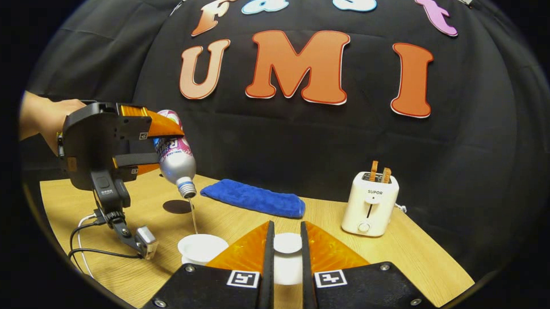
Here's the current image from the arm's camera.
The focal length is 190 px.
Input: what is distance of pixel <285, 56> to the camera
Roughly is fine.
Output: Roughly 575 mm.
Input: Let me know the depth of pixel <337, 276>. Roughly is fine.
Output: Depth: 66 mm.
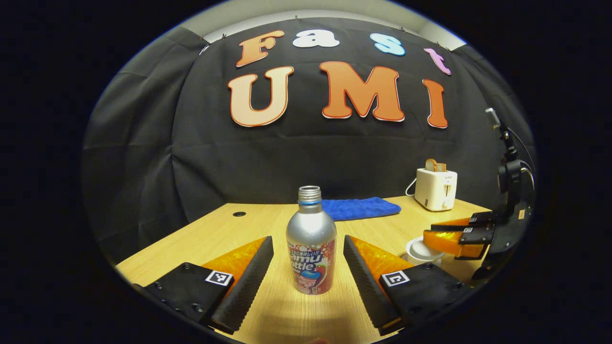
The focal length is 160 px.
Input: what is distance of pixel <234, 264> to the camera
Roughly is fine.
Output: Roughly 88 mm.
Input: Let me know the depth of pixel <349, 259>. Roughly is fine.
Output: Depth: 122 mm.
